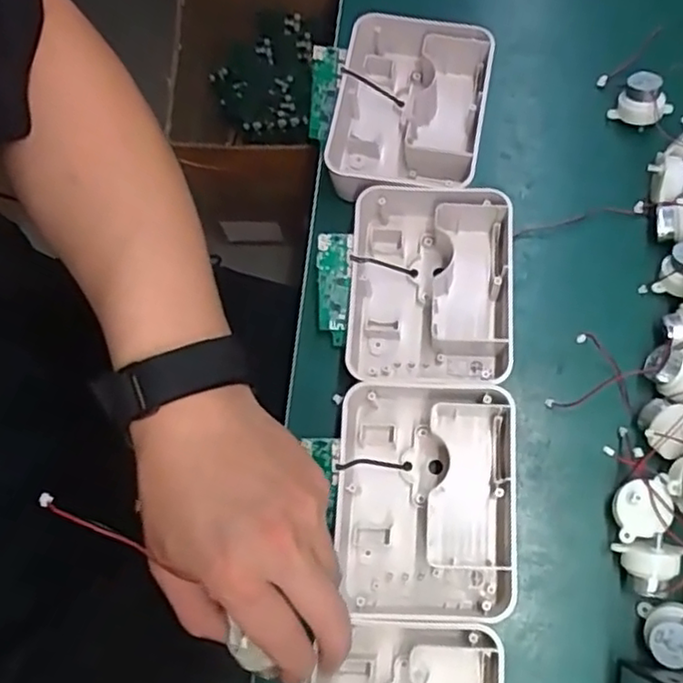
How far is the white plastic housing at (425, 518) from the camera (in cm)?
38.2
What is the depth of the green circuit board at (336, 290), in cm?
41.9
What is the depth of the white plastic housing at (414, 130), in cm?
45.4
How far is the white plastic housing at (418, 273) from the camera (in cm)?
41.7
